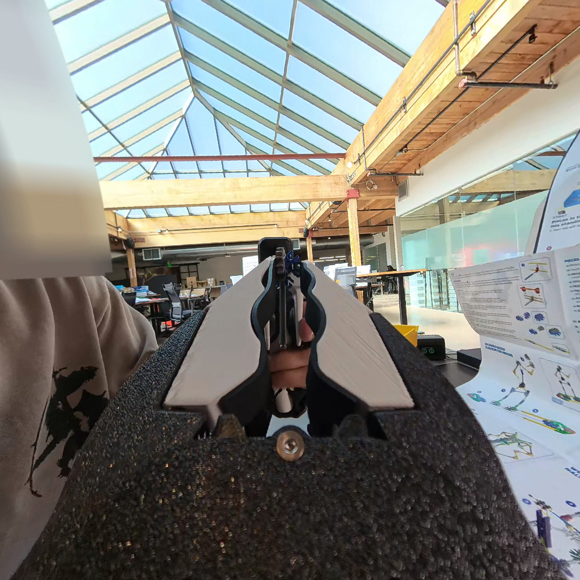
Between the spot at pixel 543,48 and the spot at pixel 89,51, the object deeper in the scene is the spot at pixel 89,51.
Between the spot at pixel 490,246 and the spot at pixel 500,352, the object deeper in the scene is the spot at pixel 490,246.
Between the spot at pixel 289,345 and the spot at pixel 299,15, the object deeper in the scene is the spot at pixel 299,15.
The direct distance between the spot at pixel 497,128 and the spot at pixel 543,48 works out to 0.91 m.
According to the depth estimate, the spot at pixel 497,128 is 3.75 m from the camera.
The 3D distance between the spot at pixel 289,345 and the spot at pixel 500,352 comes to 0.44 m.
